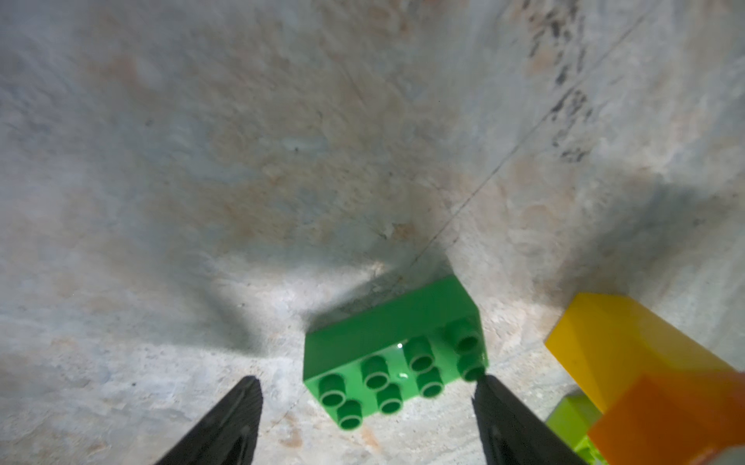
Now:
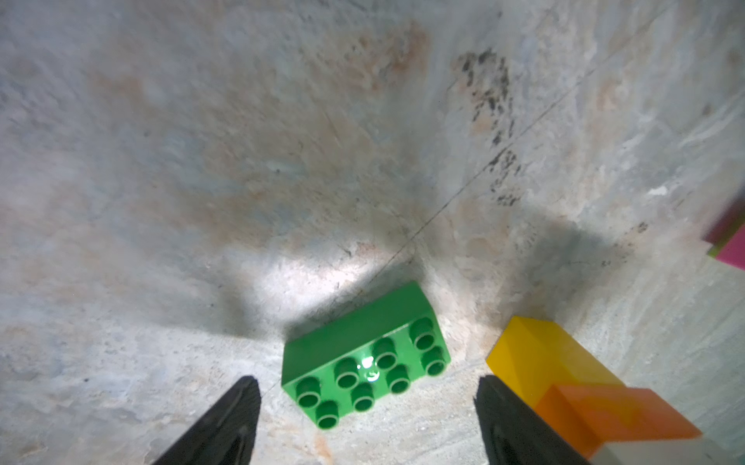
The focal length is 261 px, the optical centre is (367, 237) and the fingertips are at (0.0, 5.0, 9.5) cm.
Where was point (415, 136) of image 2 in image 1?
[456, 86]
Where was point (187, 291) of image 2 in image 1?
[216, 292]
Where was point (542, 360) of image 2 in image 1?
[621, 343]
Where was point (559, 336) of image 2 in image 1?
[633, 311]
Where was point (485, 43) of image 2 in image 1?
out of view
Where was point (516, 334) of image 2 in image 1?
[581, 313]
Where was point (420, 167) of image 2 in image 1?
[464, 125]
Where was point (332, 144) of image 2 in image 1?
[356, 109]
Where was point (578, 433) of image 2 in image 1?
[684, 434]
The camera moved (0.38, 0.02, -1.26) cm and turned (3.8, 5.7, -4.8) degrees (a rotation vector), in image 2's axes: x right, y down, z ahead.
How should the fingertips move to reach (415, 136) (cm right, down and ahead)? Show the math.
In image 1: (456, 86)
Lens distortion: small
Without the rotation = (456, 86) rotated by (-3.8, -5.7, 4.8) degrees = (436, 119)
Shift in x = 436 − 415 = 21 px
Pixels from centre = 436 − 367 = 69 px
Depth = (focal length × move right − pixels from centre × move ahead) / shift = (261 × 0.38 − 69 × (-1.26)) / 21 = (99.18 − (-86.94)) / 21 = 186.12 / 21 = 8.9 cm
Right of the camera ≈ 1.6 cm
Down from the camera ≈ -3.2 cm
Offset = (right, down, depth) − fingertips = (1.6, -3.2, 8.9) − (0.0, 5.0, 9.5) = (1.6, -8.2, -0.6) cm
Between the fingers? no
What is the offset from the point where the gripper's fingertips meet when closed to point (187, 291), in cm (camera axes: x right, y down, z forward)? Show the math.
In image 1: (216, 292)
Lens distortion: small
Without the rotation = (216, 292) rotated by (-3.8, -5.7, 4.8) degrees = (171, 300)
Shift in x = 171 − 187 = -16 px
Pixels from centre = 171 − 367 = -196 px
Depth = (focal length × move right − pixels from centre × move ahead) / shift = (261 × 0.38 − (-196) × (-1.26)) / (-16) = (99.18 − 246.96) / (-16) = -147.78 / (-16) = 9.2 cm
Right of the camera = (x − centre x) × depth / focal length = (187 − 367) × 9.2 / 261 = -6.3 cm
Down from the camera = (y − centre y) × depth / focal length = (291 − 237) × 9.2 / 261 = 1.9 cm
Offset = (right, down, depth) − fingertips = (-6.3, 1.9, 9.2) − (0.0, 5.0, 9.5) = (-6.3, -3.1, -0.3) cm
Between the fingers? no
